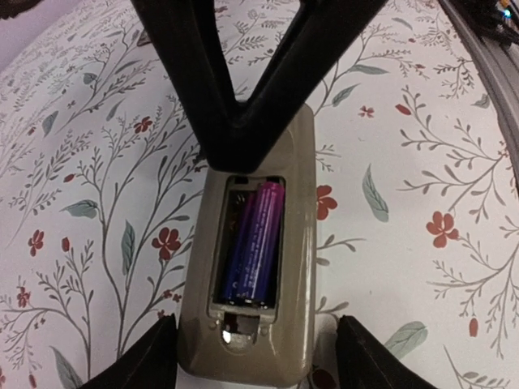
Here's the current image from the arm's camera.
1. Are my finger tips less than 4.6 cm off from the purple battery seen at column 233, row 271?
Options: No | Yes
Yes
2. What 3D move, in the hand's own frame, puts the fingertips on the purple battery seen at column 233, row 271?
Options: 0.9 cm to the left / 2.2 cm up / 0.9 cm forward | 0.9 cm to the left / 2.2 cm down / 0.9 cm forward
0.9 cm to the left / 2.2 cm up / 0.9 cm forward
